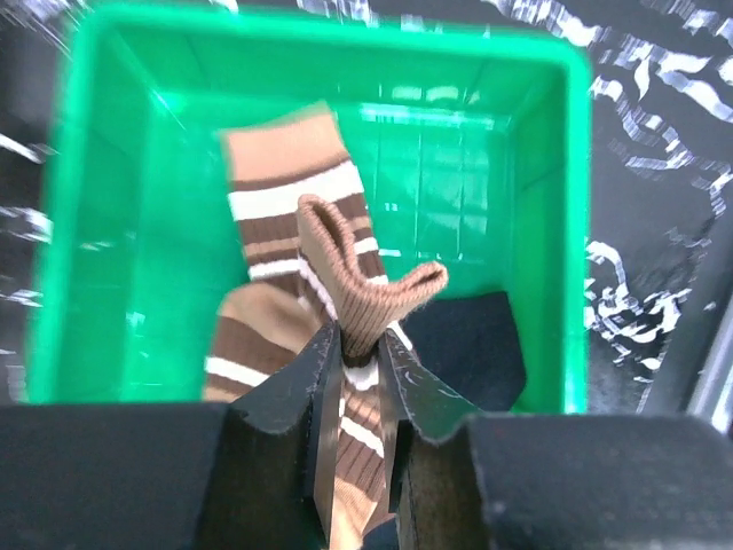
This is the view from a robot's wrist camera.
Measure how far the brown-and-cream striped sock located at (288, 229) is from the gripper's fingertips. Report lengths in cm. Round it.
Around 12 cm
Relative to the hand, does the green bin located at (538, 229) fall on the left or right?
Right
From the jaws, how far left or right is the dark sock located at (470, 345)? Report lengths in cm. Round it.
Right by 6 cm
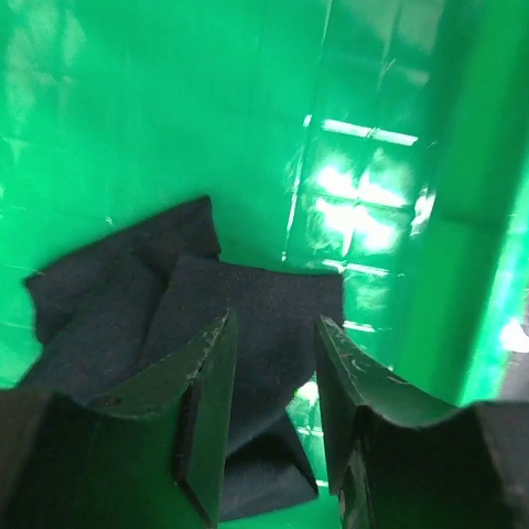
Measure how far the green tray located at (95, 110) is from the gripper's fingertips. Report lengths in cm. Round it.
Around 11 cm
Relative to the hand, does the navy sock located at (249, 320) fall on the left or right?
Left
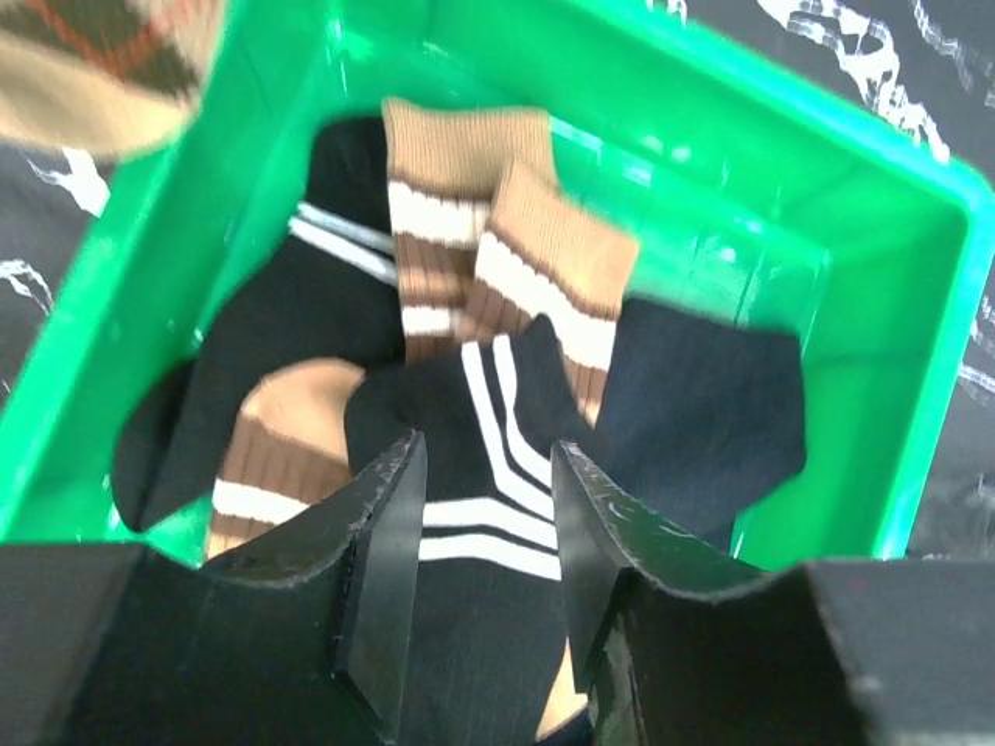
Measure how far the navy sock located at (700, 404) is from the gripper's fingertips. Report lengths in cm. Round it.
Around 11 cm
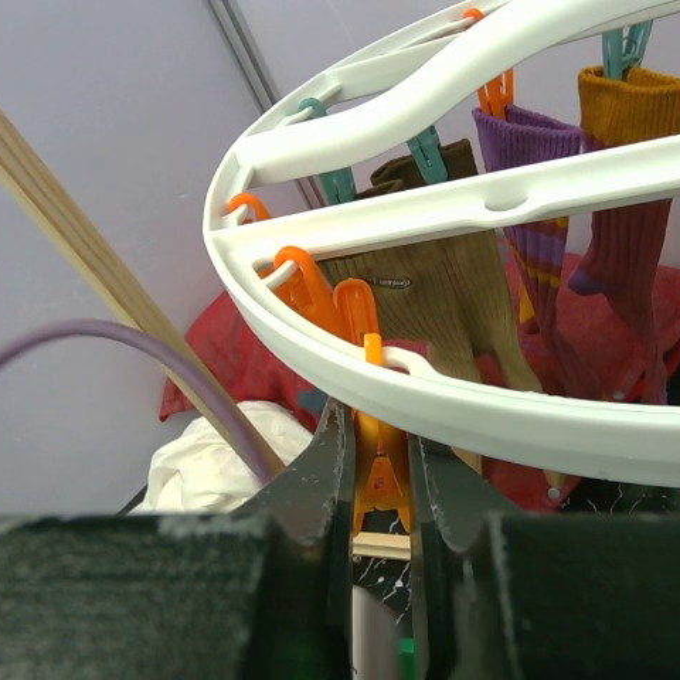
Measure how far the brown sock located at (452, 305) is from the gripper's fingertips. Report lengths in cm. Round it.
Around 23 cm
